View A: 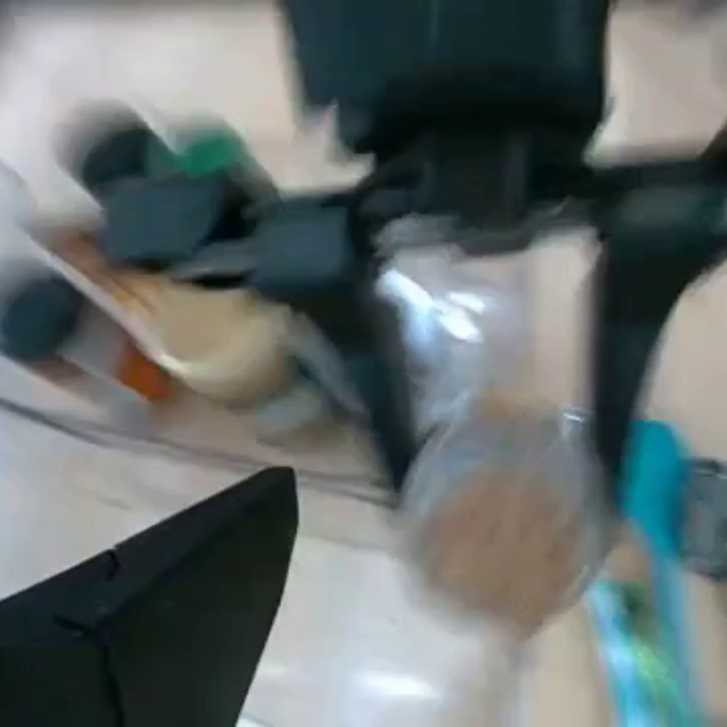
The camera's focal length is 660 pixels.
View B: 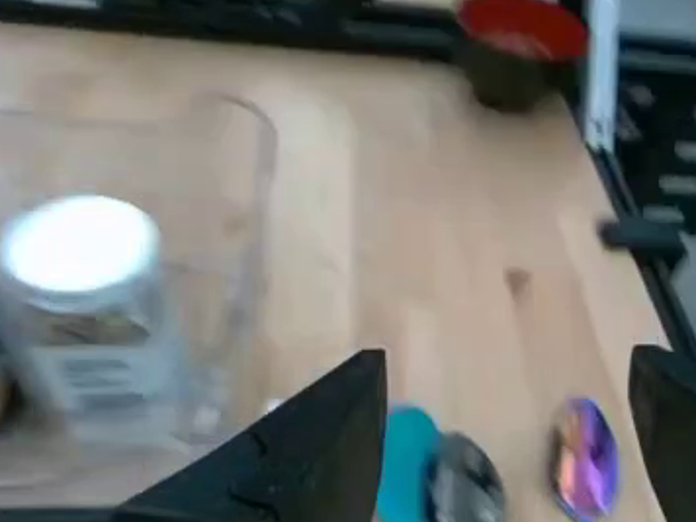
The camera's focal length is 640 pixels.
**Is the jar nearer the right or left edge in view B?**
left

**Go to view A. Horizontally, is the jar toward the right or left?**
right

